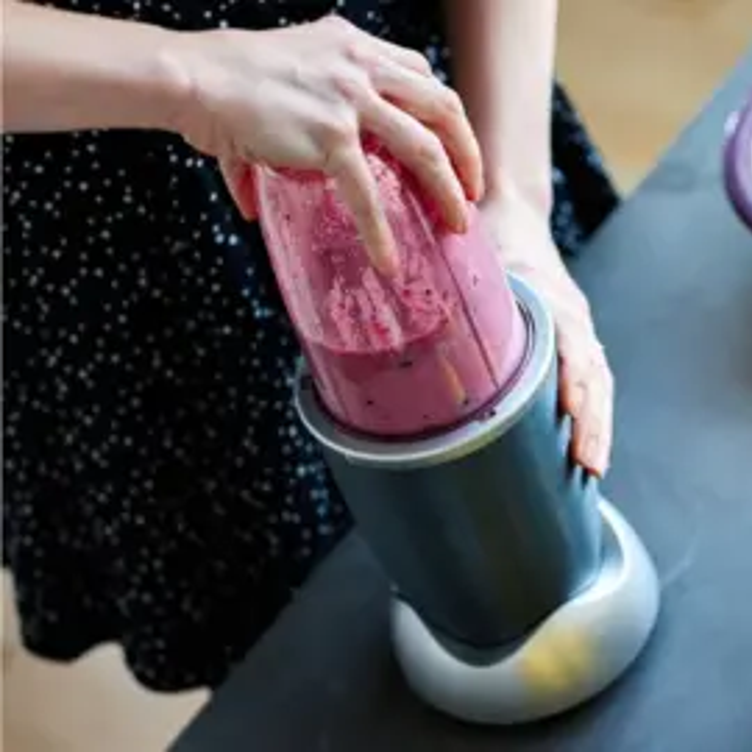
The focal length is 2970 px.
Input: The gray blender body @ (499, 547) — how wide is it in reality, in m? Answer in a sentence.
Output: A grasp on the gray blender body @ (499, 547) requires a jaw opening of about 0.11 metres.
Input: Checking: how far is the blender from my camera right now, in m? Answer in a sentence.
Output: The blender has a depth from the camera of 1.34 metres.
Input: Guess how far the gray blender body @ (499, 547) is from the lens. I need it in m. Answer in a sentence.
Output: The gray blender body @ (499, 547) lies at roughly 1.40 metres from the camera.
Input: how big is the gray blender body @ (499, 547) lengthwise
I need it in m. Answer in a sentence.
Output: The overall length of the gray blender body @ (499, 547) works out to 0.20 metres.
